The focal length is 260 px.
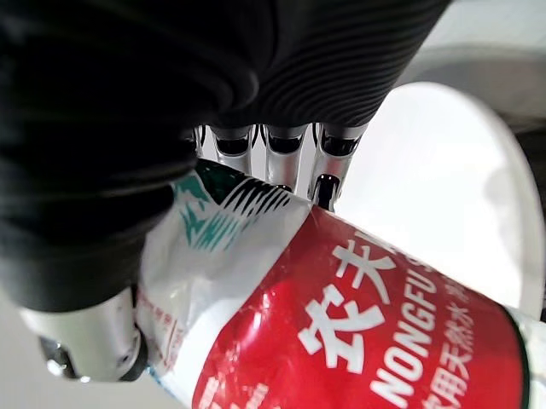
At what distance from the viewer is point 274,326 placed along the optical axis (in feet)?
0.217

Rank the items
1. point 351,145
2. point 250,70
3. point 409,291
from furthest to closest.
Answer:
point 351,145
point 409,291
point 250,70

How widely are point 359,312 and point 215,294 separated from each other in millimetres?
39

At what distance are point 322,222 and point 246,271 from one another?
2.9 centimetres

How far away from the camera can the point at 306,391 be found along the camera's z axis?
62mm

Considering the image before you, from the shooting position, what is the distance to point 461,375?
5.9 cm

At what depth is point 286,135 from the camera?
0.344 feet

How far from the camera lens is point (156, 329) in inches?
2.98

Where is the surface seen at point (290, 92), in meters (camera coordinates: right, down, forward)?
(0.006, -0.029, 0.061)

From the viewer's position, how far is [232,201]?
0.084m

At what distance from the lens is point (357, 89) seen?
6.3 centimetres

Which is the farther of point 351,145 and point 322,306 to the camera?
point 351,145

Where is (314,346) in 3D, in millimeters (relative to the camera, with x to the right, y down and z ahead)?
(12, 32, 64)

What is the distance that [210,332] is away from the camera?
7.0 cm

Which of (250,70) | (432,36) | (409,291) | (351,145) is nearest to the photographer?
(250,70)

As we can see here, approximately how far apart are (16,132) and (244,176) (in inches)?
2.39

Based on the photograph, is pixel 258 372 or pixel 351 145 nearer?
pixel 258 372

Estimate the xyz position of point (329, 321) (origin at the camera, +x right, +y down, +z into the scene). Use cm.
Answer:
(1.6, 2.7, 6.6)

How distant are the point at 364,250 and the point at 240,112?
5.4 centimetres

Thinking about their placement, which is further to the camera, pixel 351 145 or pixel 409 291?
pixel 351 145

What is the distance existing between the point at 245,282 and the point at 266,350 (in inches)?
0.72

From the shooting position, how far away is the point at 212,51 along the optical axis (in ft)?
0.138

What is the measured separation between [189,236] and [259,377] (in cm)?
4.3
